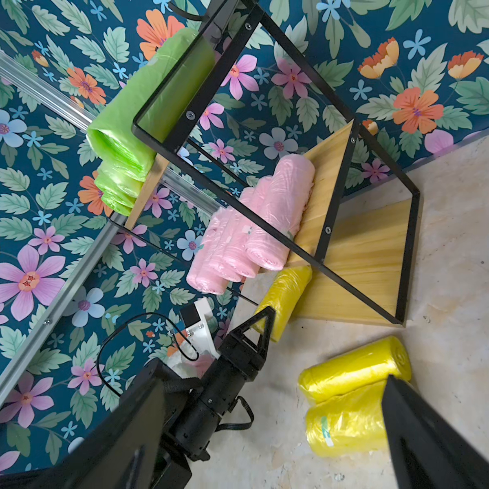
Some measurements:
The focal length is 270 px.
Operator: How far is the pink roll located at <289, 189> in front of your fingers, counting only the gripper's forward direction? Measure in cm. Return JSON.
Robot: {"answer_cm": 25.4}
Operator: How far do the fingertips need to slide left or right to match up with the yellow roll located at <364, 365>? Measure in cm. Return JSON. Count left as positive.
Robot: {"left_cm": -11.6}
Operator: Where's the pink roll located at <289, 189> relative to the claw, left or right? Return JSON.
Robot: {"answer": "right"}
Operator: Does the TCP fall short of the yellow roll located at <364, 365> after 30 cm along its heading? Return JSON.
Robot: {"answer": false}
